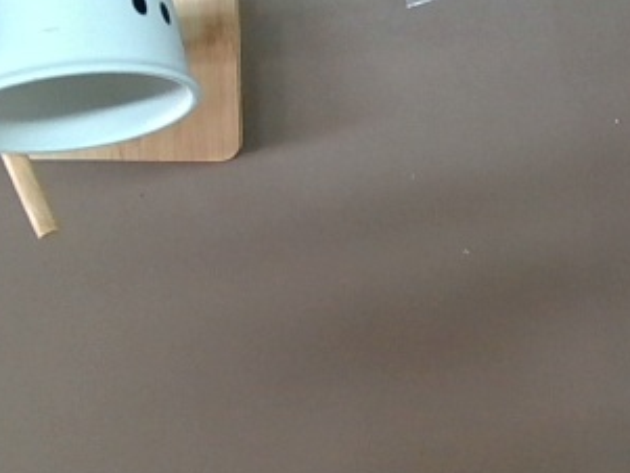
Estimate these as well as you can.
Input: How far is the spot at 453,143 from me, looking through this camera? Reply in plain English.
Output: From the lens, the spot at 453,143 is about 0.577m away.
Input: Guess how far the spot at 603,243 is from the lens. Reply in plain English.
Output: The estimated depth of the spot at 603,243 from the camera is 0.579m.
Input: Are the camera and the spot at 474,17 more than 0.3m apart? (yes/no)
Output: yes
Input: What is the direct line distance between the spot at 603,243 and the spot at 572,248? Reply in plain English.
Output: Measured point to point, the spot at 603,243 and the spot at 572,248 are 0.024m apart.
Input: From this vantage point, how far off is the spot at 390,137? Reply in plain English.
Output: The distance from the camera to the spot at 390,137 comes out to 0.581m.
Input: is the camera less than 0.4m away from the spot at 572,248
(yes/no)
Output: no
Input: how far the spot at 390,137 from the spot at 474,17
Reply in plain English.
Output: The distance from the spot at 390,137 to the spot at 474,17 is 0.103m.
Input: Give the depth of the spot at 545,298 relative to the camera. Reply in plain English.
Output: Seen from the camera, the spot at 545,298 lies at a depth of 0.595m.
